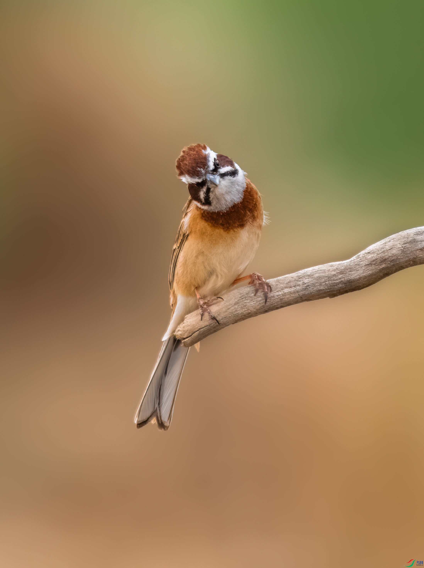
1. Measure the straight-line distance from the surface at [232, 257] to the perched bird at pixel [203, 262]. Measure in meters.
0.016 meters
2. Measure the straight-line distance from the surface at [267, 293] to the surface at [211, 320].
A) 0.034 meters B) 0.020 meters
A
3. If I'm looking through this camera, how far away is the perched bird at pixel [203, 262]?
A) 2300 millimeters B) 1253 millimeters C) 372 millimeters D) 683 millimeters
C
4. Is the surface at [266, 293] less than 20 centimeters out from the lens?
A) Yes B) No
B
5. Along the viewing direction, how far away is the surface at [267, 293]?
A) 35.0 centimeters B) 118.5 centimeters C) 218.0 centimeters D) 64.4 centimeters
A
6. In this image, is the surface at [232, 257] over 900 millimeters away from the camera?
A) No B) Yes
A
